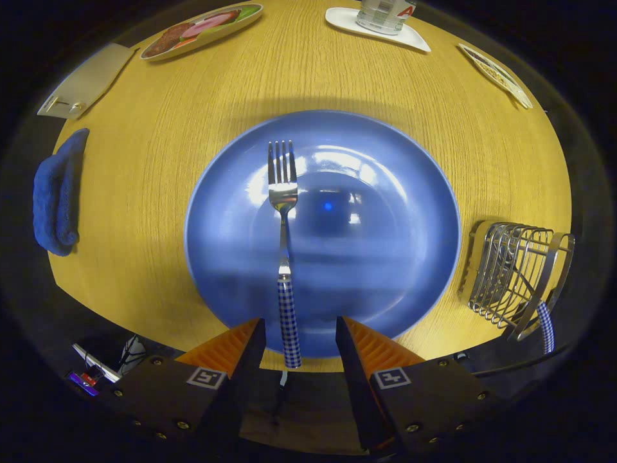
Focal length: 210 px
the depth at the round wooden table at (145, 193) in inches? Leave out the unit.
6.6

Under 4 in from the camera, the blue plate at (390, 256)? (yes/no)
No

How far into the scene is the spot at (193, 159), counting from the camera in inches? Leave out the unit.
6.4

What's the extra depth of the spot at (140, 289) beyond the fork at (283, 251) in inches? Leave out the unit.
1.1

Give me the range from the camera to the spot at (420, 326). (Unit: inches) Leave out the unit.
6.9

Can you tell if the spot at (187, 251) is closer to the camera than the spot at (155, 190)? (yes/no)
Yes

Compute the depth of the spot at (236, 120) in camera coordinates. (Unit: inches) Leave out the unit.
6.2

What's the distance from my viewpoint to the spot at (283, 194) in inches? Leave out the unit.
6.1

